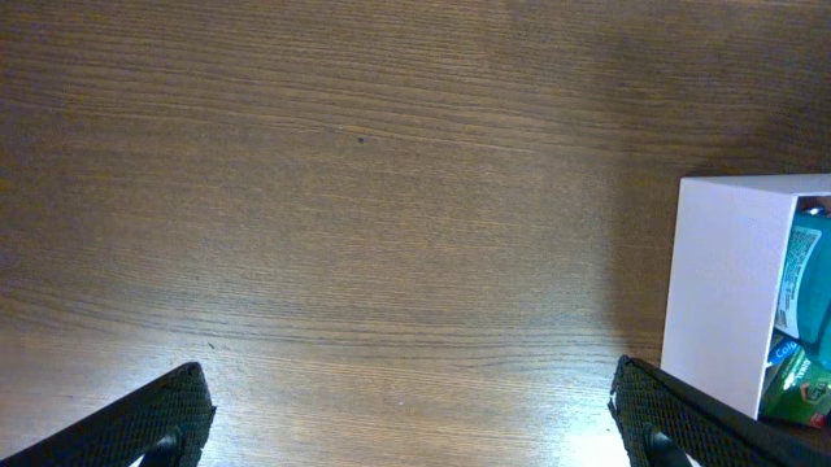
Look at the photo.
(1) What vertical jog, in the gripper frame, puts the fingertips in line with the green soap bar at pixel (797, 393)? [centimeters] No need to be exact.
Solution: Down by 16 cm.
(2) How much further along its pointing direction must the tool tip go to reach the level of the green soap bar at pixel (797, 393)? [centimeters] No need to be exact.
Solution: About 15 cm.
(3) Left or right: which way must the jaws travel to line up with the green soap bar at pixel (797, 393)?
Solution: Right.
